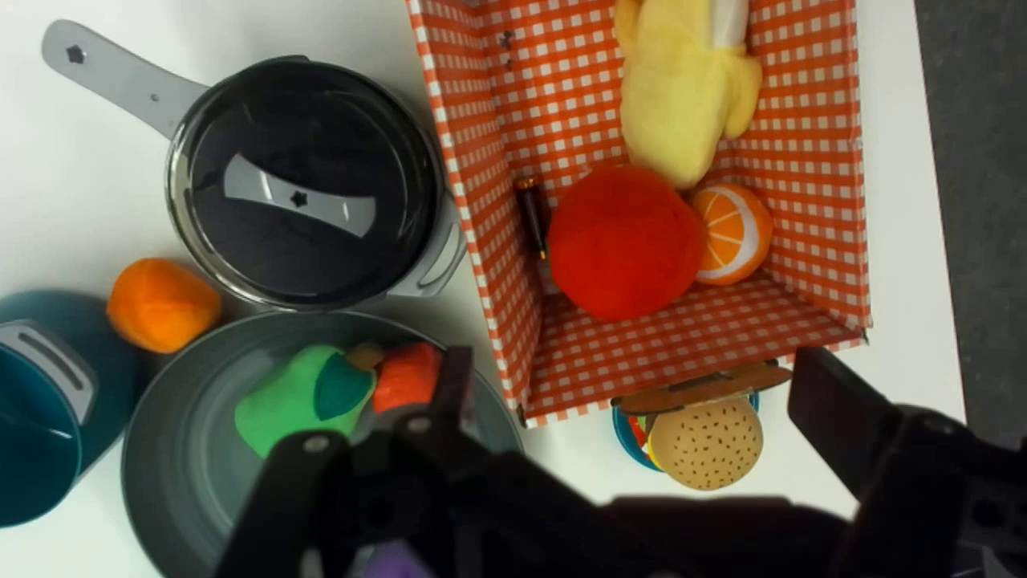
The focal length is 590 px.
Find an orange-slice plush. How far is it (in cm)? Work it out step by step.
Position in the image: (735, 232)
Endpoints: (729, 184), (735, 282)
Size in the image = √((735 - 729)² + (282 - 184)²) = 98 px
Actual size ≈ 5.4 cm
Distance = focal length × actual size / size in the image = 590 × 5.4 / 98 = 32.5 cm
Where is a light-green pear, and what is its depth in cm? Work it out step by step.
Position in the image: (290, 401)
Endpoints: (253, 452), (354, 369)
Size in the image = √((354 - 253)² + (452 - 369)²) = 131 px
Actual size ≈ 7.3 cm
Distance = focal length × actual size / size in the image = 590 × 7.3 / 131 = 32.9 cm
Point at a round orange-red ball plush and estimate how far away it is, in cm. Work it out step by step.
Position in the image: (626, 240)
Endpoints: (570, 186), (673, 301)
Size in the image = √((673 - 570)² + (301 - 186)²) = 154 px
Actual size ≈ 8.1 cm
Distance = focal length × actual size / size in the image = 590 × 8.1 / 154 = 31.0 cm
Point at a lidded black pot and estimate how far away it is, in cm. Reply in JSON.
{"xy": [302, 193], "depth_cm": 25.3}
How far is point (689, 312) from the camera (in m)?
0.33
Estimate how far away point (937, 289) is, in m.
0.40
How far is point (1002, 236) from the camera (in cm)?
121.2
